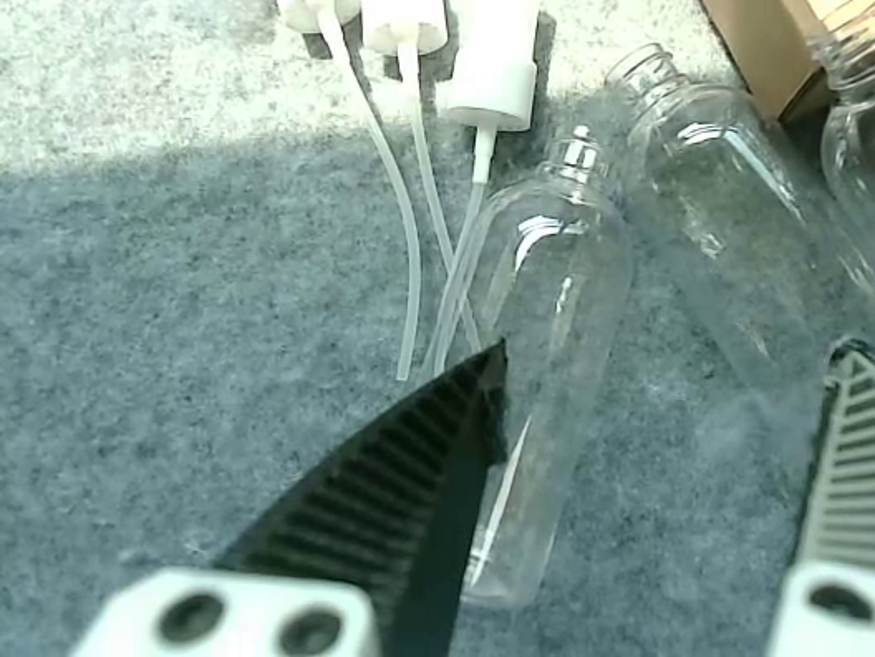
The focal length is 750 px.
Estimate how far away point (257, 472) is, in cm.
20.2
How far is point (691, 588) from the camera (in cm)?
19.2
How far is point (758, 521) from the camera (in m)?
0.194
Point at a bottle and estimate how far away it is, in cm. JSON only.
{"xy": [726, 204], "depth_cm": 20.0}
